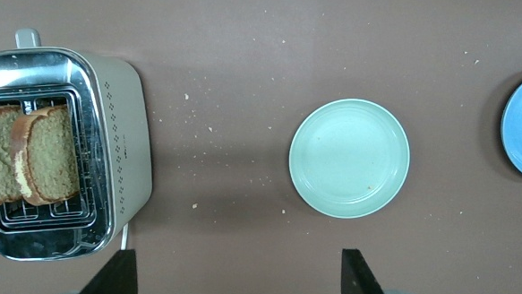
Would a person facing the camera need to reach to their left to get the mint-green plate @ x=350, y=147?
yes

If a plan requires the toaster to be left of the gripper in the camera view, is that requirement met?
yes

Would shoving the toaster rightward bring it closer to the middle of the picture?
yes

If the mint-green plate @ x=350, y=147 is the target, which direction of camera turn would worsen the aim, left or right?
left

